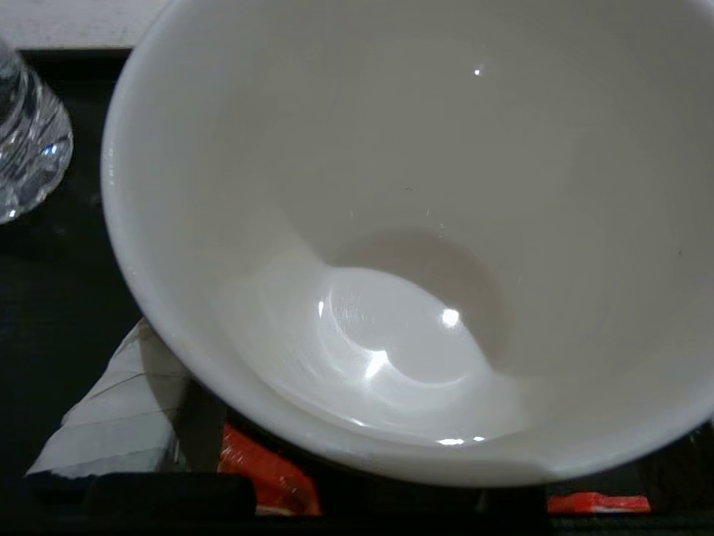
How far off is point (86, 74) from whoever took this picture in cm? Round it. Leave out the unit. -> 22
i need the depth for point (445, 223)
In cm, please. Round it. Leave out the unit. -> 14
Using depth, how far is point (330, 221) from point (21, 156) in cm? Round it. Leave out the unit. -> 13
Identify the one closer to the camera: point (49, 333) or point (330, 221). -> point (330, 221)
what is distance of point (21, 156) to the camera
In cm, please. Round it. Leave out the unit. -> 19
